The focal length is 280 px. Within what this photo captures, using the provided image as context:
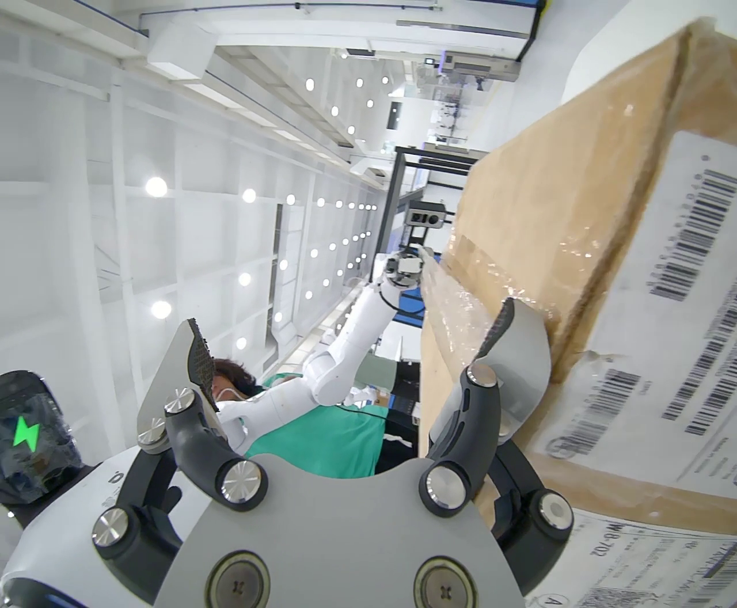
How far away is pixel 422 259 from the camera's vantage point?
461mm

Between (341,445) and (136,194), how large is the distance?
11.595ft

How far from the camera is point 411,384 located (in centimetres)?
246.3

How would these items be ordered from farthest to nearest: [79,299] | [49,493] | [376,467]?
1. [79,299]
2. [376,467]
3. [49,493]

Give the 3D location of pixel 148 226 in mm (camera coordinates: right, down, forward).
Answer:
(-2290, -861, 3217)

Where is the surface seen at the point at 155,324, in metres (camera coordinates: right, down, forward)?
(-2.441, 0.303, 3.583)

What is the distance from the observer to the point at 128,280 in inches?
122.73

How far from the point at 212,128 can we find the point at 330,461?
4.363 metres

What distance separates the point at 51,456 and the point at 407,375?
2325 mm

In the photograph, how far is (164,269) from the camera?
3.542 metres

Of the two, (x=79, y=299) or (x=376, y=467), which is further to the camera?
(x=79, y=299)

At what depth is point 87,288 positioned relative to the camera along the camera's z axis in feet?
8.875

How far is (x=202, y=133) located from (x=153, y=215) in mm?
1271

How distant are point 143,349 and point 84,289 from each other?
3.685 feet

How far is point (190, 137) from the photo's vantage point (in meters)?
3.429

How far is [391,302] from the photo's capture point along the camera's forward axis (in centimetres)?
55.7

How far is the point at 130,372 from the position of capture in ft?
11.118

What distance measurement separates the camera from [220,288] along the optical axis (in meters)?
4.442

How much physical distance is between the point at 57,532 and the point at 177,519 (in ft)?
0.447

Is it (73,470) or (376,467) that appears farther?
(376,467)

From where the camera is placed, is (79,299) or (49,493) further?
(79,299)

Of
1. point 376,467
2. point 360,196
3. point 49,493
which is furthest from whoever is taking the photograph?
point 360,196

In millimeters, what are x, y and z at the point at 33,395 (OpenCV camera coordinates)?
(-523, 158, 448)
